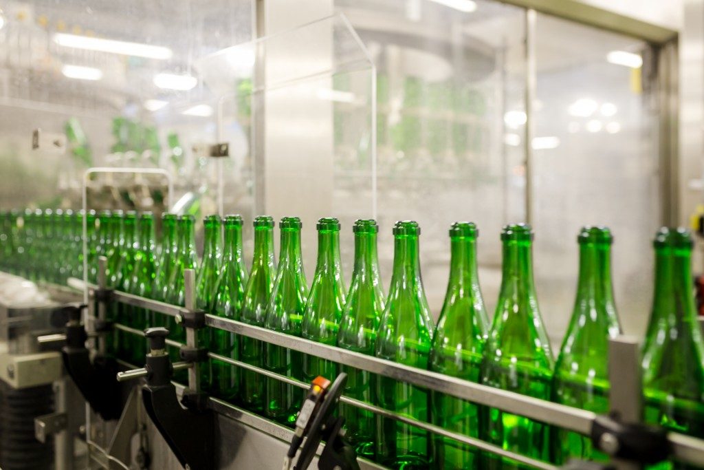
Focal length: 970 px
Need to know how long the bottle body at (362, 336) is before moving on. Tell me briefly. Around 0.297 metres, longest side.
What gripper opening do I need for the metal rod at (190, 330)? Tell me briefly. Something like 0.012 metres.
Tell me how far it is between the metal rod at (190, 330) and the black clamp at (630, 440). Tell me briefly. That's roughly 0.684 metres.
